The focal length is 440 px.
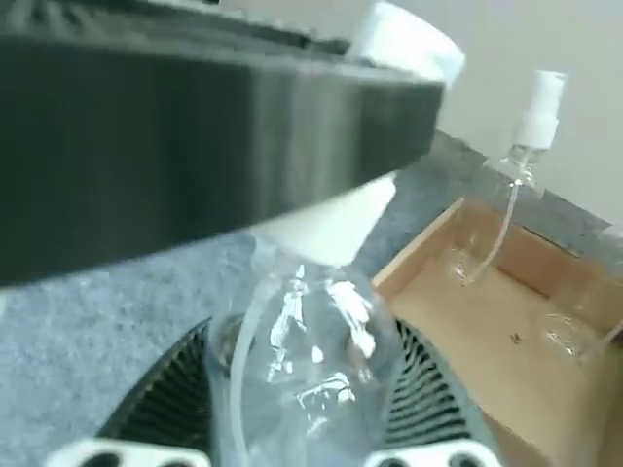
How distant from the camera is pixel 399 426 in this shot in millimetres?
85

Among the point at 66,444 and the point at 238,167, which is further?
the point at 66,444

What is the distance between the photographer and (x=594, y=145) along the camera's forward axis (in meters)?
0.399

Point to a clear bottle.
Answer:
(311, 341)

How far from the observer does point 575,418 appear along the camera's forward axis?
25.6 centimetres

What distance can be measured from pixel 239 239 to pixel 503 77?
0.309 m

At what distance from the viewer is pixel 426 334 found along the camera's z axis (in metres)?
0.282

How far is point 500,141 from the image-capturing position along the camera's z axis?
459mm

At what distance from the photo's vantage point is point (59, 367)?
0.743 feet

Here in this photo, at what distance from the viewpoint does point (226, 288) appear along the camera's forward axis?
0.283 metres

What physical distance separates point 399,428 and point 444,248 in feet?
0.857

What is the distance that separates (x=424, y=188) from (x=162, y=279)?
25.1 cm

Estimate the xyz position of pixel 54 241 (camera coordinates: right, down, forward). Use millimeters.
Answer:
(-26, 1, 43)

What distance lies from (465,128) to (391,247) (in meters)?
0.213

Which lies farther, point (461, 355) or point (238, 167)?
point (461, 355)

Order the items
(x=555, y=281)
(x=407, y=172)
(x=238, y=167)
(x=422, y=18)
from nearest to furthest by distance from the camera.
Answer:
(x=238, y=167), (x=555, y=281), (x=407, y=172), (x=422, y=18)

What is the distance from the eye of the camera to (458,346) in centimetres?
28.0

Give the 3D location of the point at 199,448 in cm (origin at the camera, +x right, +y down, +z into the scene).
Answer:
(-2.2, 3.9, 8.0)
